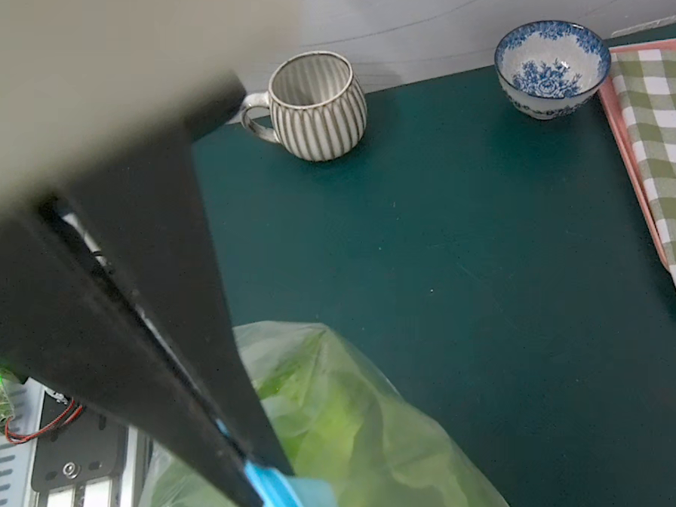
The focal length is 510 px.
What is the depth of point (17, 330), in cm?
7.1
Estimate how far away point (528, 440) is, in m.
0.413
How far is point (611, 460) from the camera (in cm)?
40.1
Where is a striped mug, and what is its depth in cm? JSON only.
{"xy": [308, 96], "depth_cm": 57.1}
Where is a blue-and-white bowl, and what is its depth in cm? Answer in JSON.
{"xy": [550, 59], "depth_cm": 58.3}
